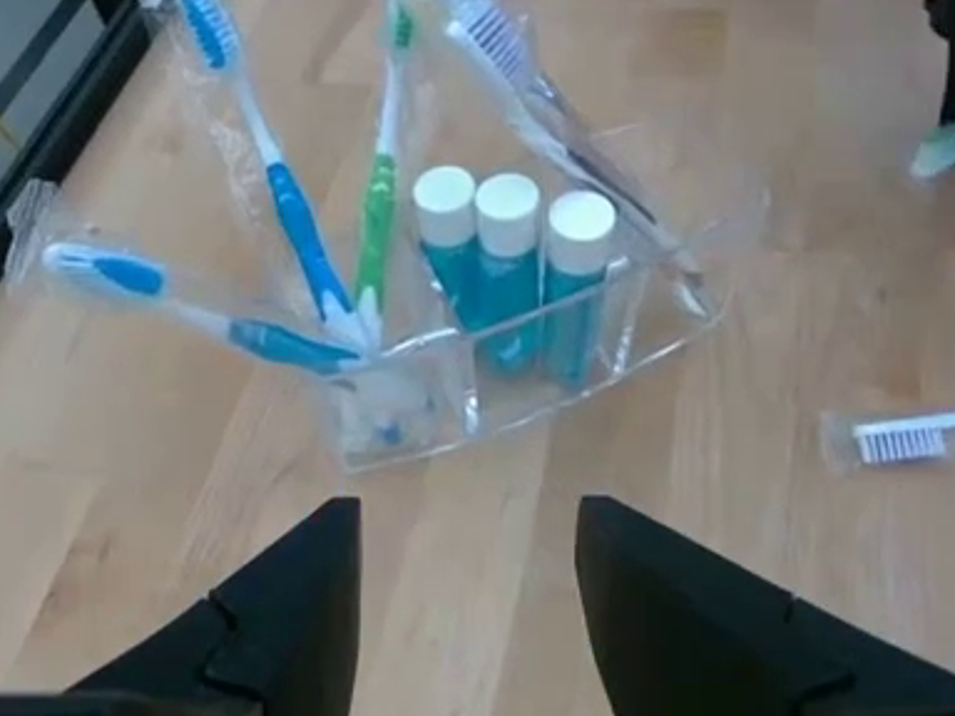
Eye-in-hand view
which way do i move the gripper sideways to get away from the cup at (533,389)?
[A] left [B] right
A
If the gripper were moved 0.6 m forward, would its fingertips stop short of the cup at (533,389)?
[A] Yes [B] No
B
